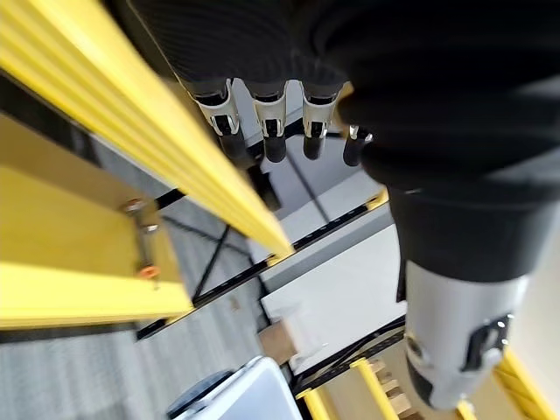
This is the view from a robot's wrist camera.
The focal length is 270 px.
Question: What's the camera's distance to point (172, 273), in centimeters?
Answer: About 75.2 centimeters.

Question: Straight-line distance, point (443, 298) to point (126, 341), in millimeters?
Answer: About 850 millimeters.

